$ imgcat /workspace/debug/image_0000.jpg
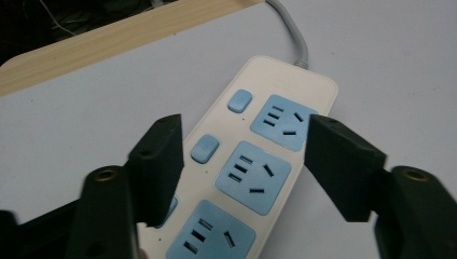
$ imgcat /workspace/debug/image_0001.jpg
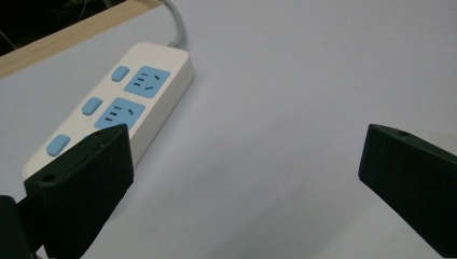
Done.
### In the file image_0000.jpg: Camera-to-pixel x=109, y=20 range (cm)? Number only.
138.1

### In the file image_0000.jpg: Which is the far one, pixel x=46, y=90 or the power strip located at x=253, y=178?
pixel x=46, y=90

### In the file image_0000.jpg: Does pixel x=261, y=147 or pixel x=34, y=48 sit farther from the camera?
pixel x=34, y=48

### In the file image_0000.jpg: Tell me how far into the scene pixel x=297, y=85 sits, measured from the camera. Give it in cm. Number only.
16.3

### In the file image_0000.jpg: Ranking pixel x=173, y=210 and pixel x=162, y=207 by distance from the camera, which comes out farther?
pixel x=173, y=210

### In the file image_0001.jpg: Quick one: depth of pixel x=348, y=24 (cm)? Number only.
27.2

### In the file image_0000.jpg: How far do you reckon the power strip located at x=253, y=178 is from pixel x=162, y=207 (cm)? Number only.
6.5

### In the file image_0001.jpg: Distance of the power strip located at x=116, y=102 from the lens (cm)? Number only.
20.6

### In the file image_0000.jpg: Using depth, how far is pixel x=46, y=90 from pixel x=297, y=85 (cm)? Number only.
22.9

